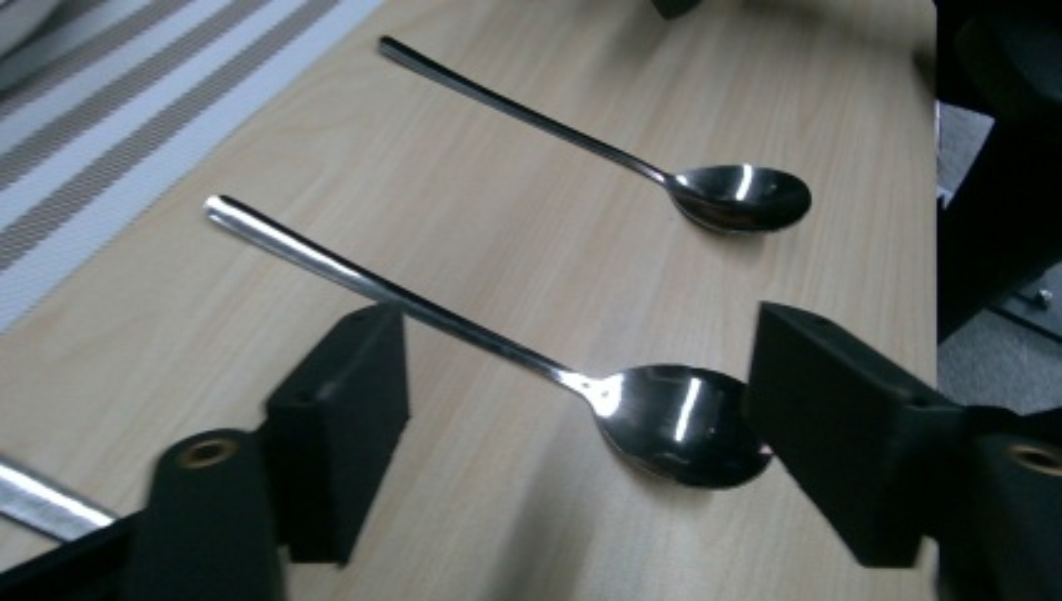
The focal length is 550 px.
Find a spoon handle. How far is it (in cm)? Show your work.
Location: (231, 214)
Opposite edges: (205, 203), (577, 388)
Span in the image = sqrt((577 - 205)**2 + (388 - 203)**2) = 415 px
Actual span ~ 13.3 cm
Depth = focal length * actual span / span in the image = 550 * 13.3 / 415 = 17.6 cm
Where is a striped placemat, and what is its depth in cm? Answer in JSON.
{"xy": [139, 78], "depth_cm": 19.7}
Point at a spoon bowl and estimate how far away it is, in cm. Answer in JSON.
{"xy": [665, 406], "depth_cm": 15.7}
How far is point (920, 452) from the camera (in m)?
0.07
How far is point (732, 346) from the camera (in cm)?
18.4
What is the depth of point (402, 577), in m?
0.13
